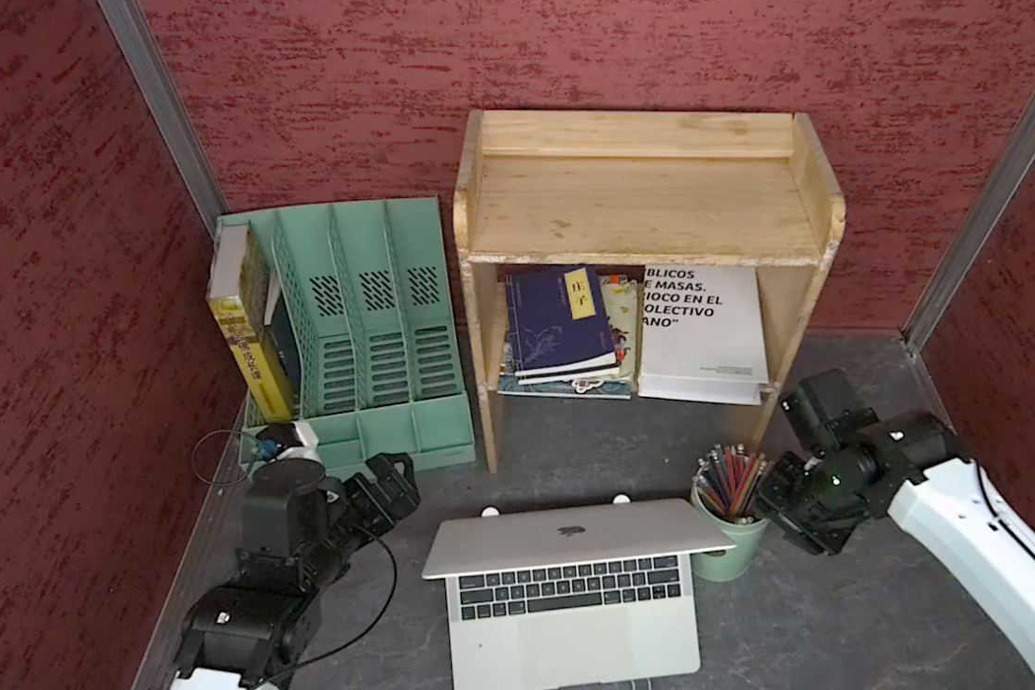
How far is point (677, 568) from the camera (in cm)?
85.3
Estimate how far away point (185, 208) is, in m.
1.005
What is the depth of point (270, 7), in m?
0.843
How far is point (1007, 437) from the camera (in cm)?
101.7
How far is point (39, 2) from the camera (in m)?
0.721
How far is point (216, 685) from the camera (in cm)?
47.0
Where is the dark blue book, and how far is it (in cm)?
(558, 320), 90.5 cm
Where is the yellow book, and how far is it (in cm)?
(237, 290), 90.9 cm
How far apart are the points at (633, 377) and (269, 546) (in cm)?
48.2
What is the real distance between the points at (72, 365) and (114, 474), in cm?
15.1
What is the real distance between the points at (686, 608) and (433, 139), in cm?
73.2
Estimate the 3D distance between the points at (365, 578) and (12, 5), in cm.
74.9
